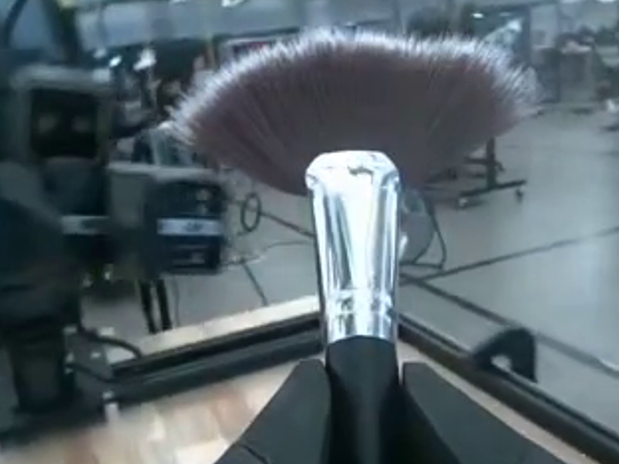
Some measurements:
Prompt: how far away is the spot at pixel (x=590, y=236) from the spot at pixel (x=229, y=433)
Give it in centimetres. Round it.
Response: 368 cm

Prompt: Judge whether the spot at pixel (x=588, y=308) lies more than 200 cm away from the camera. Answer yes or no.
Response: yes

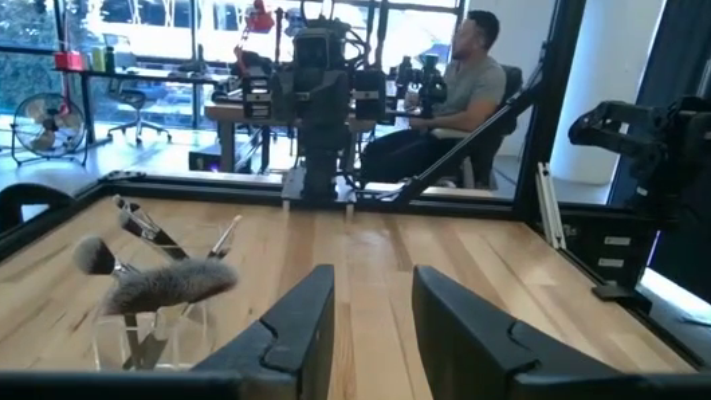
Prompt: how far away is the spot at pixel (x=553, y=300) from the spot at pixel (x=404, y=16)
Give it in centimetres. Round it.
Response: 349 cm

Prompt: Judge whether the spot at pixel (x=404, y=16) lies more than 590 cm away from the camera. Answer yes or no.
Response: no

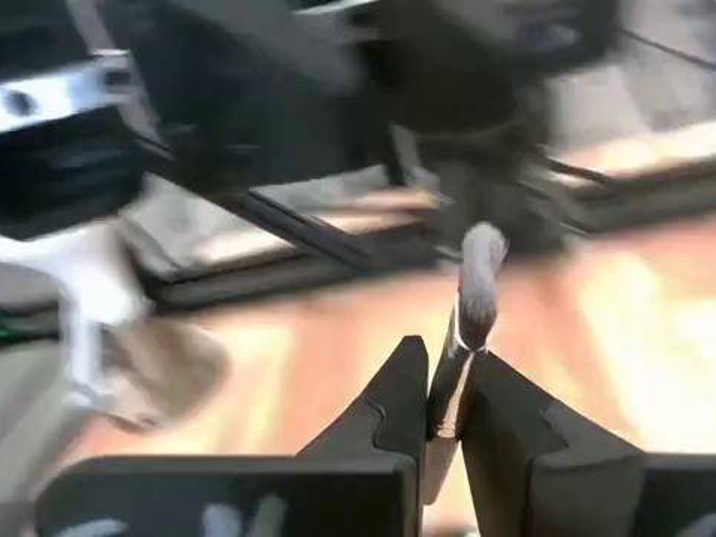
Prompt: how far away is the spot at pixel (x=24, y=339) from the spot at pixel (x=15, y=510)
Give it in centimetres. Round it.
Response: 25 cm

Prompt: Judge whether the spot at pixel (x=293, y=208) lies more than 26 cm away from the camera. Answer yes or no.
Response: yes

